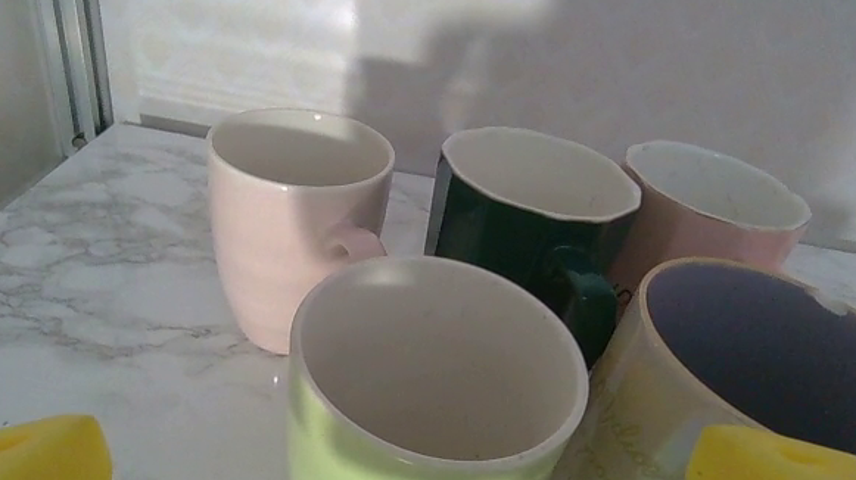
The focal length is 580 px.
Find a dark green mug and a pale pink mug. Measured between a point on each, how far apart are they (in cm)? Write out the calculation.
Dark green mug: at (528, 230), depth: about 21.5 cm
Pale pink mug: at (299, 223), depth: about 22.7 cm
Gap in the image plane: about 8.7 cm
Depth gap = 22.7 - 21.5 = 1.2 cm
Total distance = sqrt(gap in the image plane^2 + depth gap^2) = sqrt(8.7^2 + 1.2^2) = 8.8 cm
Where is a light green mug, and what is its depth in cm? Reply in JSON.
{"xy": [425, 436], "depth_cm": 22.4}
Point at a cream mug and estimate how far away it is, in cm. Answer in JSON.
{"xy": [631, 466], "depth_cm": 16.6}
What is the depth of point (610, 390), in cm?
17.4
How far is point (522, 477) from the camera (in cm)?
13.4
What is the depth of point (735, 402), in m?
0.209
